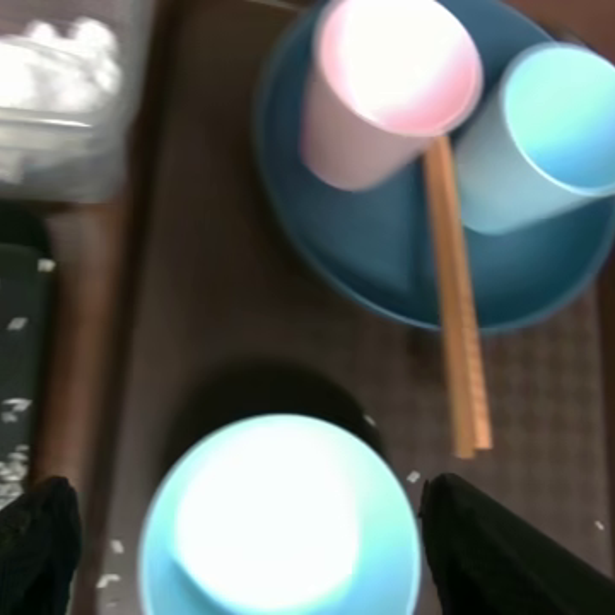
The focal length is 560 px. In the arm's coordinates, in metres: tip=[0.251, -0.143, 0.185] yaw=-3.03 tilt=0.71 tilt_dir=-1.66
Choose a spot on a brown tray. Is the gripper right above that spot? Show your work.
Brown tray: pixel (240, 315)
Going straight down, the gripper lands at: (182, 466)
Gap right in the image ≈ 0.032 m
Gap up in the image ≈ 0.077 m
Image right, in the arm's axes = (cos(yaw), sin(yaw)) = (cos(-3.03), sin(-3.03)) = (-0.994, -0.111)
Image up, in the arm's axes = (-sin(yaw), cos(yaw)) = (0.111, -0.994)
Move = gap right × image right + gap up × image up = 0.032 × (-0.994, -0.111) + 0.077 × (0.111, -0.994) = (-0.023, -0.080) m
Goal = tip + move = (0.251, -0.143) + (-0.023, -0.080) = (0.228, -0.223) m
Distance to move = √((-0.023)² + (-0.080)²) = 0.083 m
Lined up (within 0.02 m)? 0.083 ≥ 0.02, so no
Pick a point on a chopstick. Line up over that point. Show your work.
Chopstick: pixel (472, 433)
Going straight down, the gripper lands at: (182, 466)
Gap right in the image ≈ 0.119 m
Gap up in the image ≈ 0.015 m
Image right, in the arm's axes = (cos(yaw), sin(yaw)) = (cos(-3.03), sin(-3.03)) = (-0.994, -0.111)
Image up, in the arm's axes = (-sin(yaw), cos(yaw)) = (0.111, -0.994)
Move = gap right × image right + gap up × image up = 0.119 × (-0.994, -0.111) + 0.015 × (0.111, -0.994) = (-0.117, -0.028) m
Goal = tip + move = (0.251, -0.143) + (-0.117, -0.028) = (0.134, -0.171) m
Distance to move = √((-0.117)² + (-0.028)²) = 0.120 m
Already lined up (within 0.02 m)? 0.120 ≥ 0.02, so no
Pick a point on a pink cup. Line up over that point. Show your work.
Pink cup: pixel (397, 70)
Going straight down, the gripper lands at: (182, 466)
Gap right in the image ≈ 0.089 m
Gap up in the image ≈ 0.178 m
Image right, in the arm's axes = (cos(yaw), sin(yaw)) = (cos(-3.03), sin(-3.03)) = (-0.994, -0.111)
Image up, in the arm's axes = (-sin(yaw), cos(yaw)) = (0.111, -0.994)
Move = gap right × image right + gap up × image up = 0.089 × (-0.994, -0.111) + 0.178 × (0.111, -0.994) = (-0.069, -0.187) m
Goal = tip + move = (0.251, -0.143) + (-0.069, -0.187) = (0.182, -0.330) m
Distance to move = √((-0.069)² + (-0.187)²) = 0.199 m
Already lined up (within 0.02 m)? 0.199 ≥ 0.02, so no
